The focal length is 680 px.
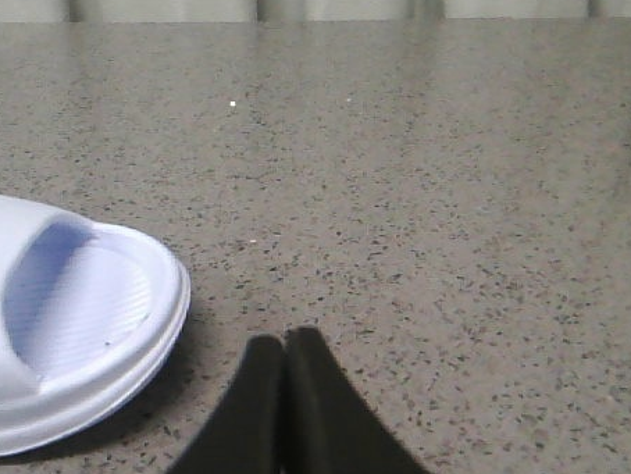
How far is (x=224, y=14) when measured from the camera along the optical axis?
1.947ft

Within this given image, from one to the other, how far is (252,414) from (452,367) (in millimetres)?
147

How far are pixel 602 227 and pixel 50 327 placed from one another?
225 millimetres

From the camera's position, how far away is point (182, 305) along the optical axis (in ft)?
0.68

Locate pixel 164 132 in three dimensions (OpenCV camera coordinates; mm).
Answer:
(-86, -60, 384)

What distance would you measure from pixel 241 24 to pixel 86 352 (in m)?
0.45

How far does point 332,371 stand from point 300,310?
149 millimetres

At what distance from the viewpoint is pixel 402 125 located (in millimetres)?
393

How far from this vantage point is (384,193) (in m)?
0.32

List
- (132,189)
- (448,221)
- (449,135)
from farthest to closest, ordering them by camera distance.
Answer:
(449,135), (132,189), (448,221)

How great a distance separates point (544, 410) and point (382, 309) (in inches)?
2.51

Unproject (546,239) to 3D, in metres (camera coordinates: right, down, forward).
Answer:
(0.096, 0.001, 0.290)

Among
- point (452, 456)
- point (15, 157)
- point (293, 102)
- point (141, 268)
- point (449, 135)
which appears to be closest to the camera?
point (452, 456)

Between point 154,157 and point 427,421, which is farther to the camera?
point 154,157

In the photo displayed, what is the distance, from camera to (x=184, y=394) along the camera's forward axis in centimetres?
21.2

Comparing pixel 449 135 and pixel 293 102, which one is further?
pixel 293 102

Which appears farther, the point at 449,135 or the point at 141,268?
the point at 449,135

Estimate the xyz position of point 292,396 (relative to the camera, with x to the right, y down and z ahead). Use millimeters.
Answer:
(-3, 21, 92)

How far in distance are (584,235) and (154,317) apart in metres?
0.19

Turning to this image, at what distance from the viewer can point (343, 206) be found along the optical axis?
31.2 centimetres

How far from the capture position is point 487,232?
294mm

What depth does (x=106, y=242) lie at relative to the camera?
0.24 metres

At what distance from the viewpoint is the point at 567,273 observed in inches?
10.59
